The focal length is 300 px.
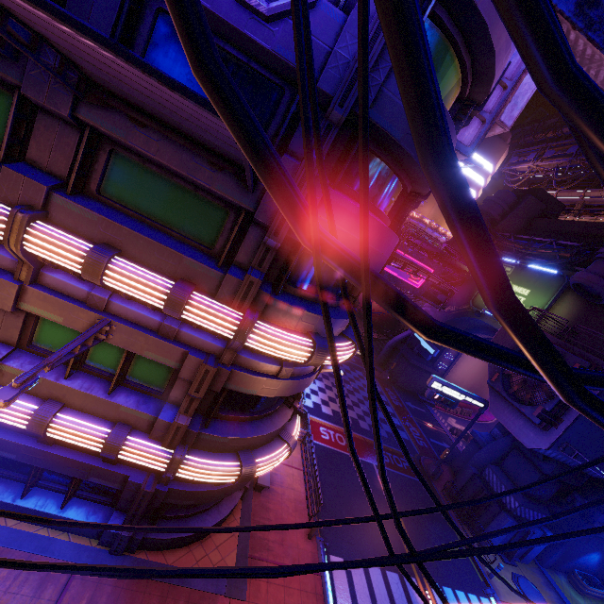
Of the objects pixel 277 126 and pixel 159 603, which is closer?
pixel 277 126

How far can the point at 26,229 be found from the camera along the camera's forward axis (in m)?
6.33

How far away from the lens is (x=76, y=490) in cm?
999

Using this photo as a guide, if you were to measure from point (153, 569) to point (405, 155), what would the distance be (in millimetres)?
8490

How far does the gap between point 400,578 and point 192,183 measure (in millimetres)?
19018

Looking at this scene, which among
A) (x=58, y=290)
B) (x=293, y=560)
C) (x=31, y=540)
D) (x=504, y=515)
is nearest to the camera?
(x=58, y=290)

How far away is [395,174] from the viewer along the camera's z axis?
27.6 feet

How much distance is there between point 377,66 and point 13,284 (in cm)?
945

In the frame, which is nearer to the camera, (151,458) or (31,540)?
(151,458)

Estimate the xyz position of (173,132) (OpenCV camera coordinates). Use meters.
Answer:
(-2.66, -3.50, 6.24)

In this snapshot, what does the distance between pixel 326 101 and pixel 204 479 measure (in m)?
10.5

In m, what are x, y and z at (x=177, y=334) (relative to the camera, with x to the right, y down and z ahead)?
(-3.38, 0.89, 8.22)

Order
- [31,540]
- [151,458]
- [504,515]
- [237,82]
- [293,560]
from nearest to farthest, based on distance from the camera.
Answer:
[237,82]
[151,458]
[31,540]
[293,560]
[504,515]

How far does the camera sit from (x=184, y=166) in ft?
22.0

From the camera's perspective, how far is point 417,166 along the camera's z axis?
7.87m

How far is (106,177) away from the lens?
7.26 metres

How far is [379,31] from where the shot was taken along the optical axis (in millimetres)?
6016

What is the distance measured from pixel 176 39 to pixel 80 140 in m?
3.07

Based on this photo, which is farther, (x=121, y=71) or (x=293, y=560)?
(x=293, y=560)

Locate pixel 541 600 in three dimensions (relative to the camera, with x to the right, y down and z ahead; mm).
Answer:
(13653, 17046, 17234)

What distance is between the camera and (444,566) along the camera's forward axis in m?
16.4

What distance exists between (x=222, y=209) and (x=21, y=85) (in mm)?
4382

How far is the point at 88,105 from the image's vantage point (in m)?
6.18
